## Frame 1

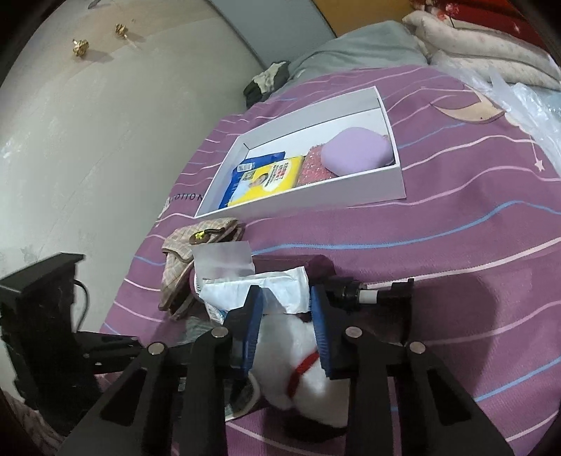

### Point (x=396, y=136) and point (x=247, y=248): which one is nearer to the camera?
Point (x=247, y=248).

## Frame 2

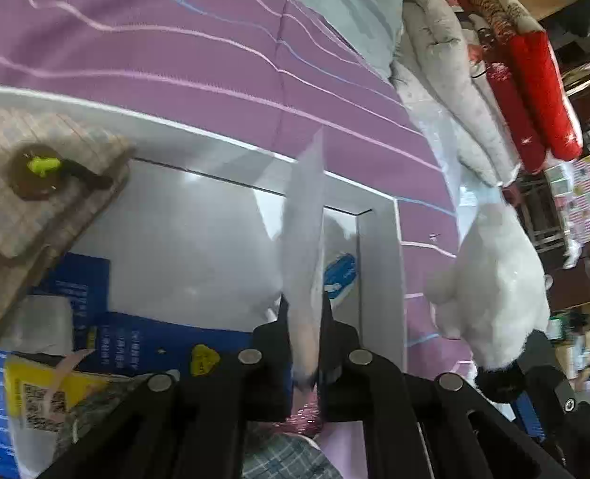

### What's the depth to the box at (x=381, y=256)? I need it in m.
0.204 m.

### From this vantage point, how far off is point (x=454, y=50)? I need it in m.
0.395 m.

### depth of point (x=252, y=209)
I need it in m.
0.180 m.

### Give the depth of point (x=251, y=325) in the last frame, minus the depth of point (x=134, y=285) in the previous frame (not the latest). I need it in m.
-0.100 m.

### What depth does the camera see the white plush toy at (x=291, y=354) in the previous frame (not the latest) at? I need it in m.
0.097 m.

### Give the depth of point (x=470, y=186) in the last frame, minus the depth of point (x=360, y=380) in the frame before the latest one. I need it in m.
0.654 m.

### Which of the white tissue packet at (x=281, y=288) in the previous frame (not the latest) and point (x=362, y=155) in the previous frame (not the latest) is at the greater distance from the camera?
Point (x=362, y=155) in the previous frame (not the latest).

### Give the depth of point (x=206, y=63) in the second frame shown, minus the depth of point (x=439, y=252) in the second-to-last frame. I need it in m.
0.038 m.

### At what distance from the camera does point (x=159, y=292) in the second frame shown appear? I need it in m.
0.137 m.

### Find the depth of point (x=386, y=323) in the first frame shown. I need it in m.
0.114 m.

